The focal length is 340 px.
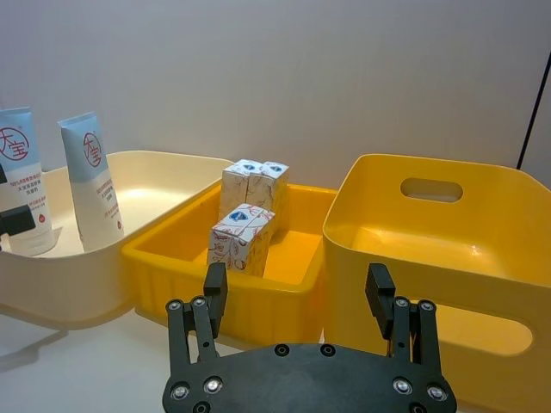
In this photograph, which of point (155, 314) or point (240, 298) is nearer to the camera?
point (240, 298)

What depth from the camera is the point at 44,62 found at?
64.5 cm

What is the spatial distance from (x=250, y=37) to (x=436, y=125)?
288 mm

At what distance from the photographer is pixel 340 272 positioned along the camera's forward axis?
0.764 feet

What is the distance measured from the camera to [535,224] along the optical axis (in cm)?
35.9

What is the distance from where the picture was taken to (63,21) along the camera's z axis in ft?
1.941

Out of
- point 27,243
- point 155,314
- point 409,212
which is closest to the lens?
point 155,314

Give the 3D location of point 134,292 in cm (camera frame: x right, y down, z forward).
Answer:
(-14.1, 8.5, 33.4)

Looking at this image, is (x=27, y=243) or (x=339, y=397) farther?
(x=27, y=243)

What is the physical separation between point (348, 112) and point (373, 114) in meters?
0.035

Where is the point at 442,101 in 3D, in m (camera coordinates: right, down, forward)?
(0.212, -0.134, 0.431)

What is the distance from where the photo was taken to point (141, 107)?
60.2 cm

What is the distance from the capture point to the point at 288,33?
1.536ft

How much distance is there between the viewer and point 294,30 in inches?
18.27

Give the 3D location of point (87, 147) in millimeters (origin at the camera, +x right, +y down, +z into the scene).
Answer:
(-203, -63, 360)

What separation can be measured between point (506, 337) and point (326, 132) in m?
0.330

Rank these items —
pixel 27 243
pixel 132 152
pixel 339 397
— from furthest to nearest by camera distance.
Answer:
pixel 132 152 > pixel 27 243 > pixel 339 397

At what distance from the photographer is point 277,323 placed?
280 millimetres

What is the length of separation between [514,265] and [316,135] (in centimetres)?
30.2

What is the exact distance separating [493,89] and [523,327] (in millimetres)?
273

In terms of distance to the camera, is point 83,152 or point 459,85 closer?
point 83,152

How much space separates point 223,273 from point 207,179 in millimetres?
446

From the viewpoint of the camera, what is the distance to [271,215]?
313 mm
